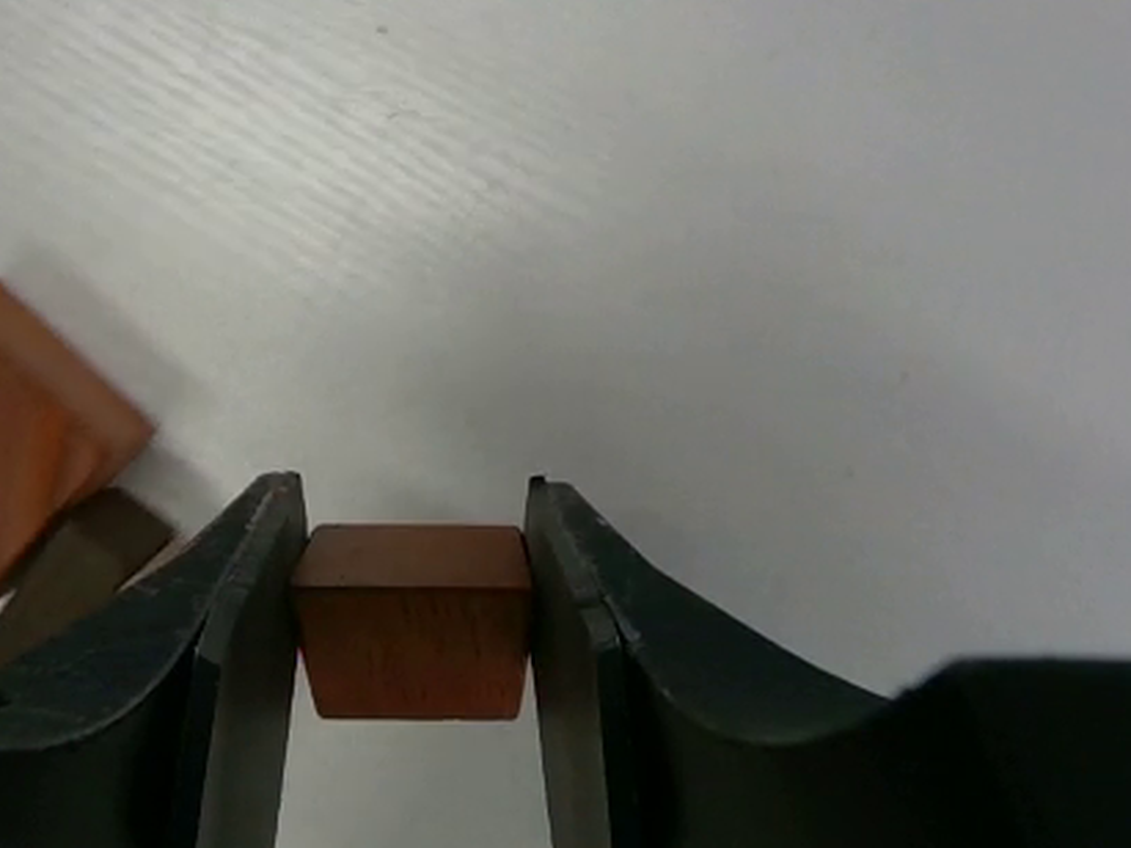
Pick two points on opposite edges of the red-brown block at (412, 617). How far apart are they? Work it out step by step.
True size ≈ 2.6 cm
Edge pixels: (412, 524), (412, 719)
Size in the image = 719 - 524 = 195 px
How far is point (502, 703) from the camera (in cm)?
14.1
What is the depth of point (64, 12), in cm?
22.0
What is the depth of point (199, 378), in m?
0.221
